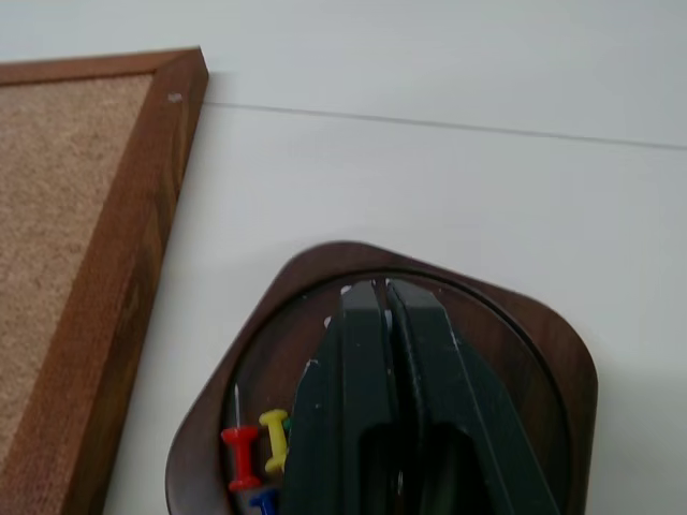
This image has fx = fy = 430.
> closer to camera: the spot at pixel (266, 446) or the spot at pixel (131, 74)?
the spot at pixel (266, 446)
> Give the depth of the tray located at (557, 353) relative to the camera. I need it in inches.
approximately 4.5 inches
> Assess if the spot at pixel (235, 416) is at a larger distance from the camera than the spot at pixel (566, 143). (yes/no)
no
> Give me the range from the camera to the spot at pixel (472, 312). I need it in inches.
approximately 4.7 inches
